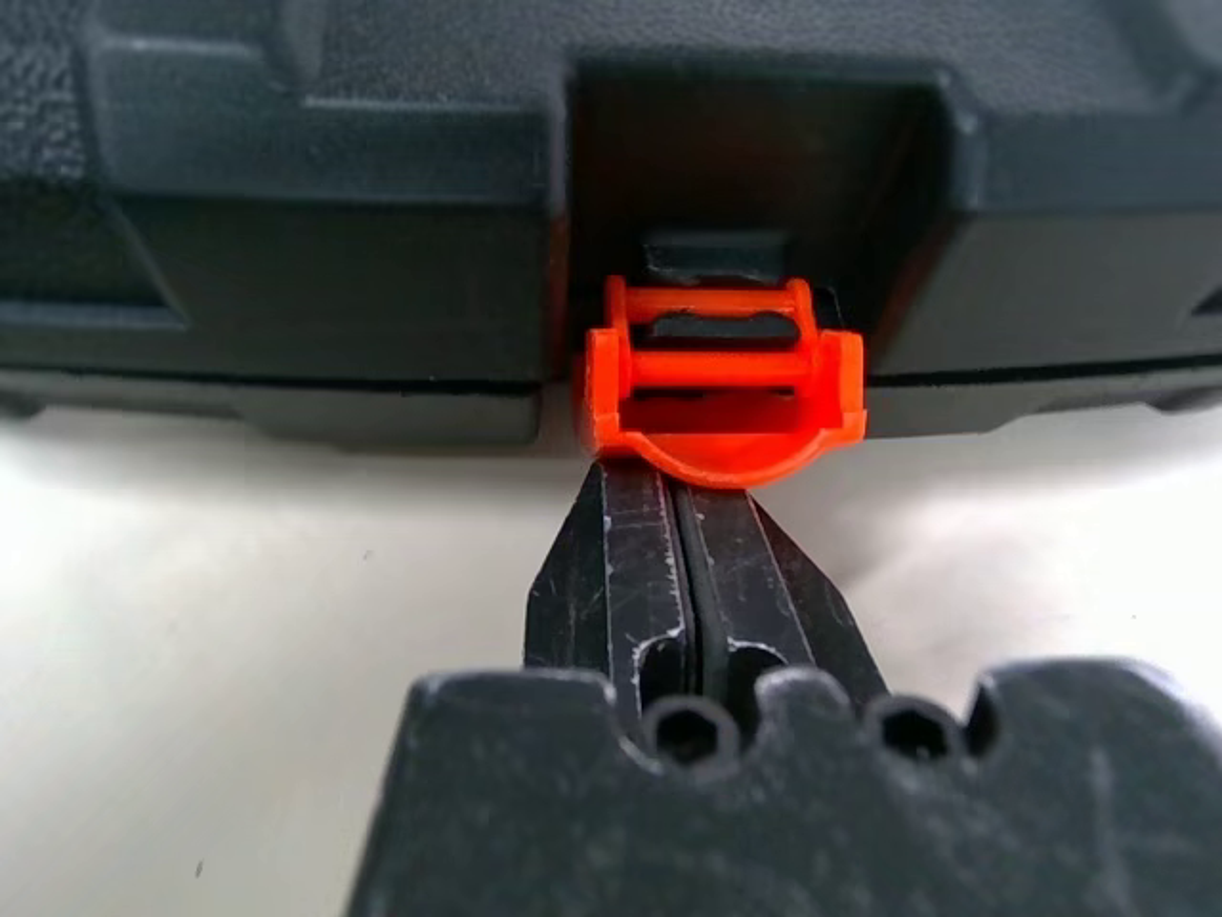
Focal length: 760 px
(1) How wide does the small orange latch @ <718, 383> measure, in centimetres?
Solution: Around 3 cm.
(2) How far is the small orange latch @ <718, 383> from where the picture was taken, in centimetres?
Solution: Around 8 cm.
